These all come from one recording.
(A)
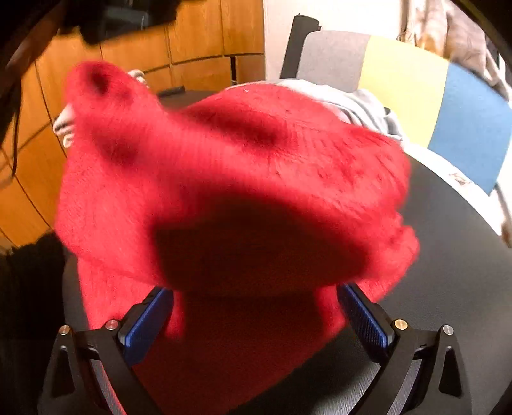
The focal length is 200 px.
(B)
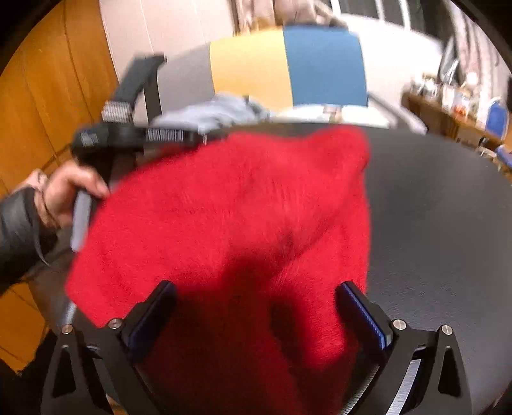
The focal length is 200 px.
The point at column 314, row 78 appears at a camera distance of 64 centimetres.
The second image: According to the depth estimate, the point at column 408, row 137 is 27 centimetres from the camera.
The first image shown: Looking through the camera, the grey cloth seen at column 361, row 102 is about 58 centimetres away.
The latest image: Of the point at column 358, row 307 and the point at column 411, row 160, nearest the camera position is the point at column 358, row 307.
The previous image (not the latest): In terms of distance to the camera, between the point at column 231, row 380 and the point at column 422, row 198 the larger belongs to the point at column 422, row 198.
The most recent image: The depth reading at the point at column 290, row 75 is 65 centimetres.
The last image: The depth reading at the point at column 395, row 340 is 5 centimetres.
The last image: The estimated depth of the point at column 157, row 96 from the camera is 85 centimetres.
